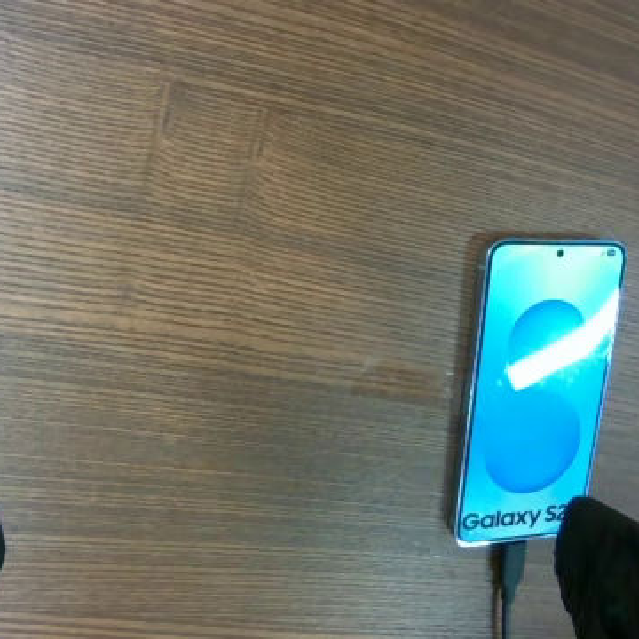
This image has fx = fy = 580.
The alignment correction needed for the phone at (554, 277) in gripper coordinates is 117 millimetres right and 21 millimetres down.
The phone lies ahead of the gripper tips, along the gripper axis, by 163 millimetres.
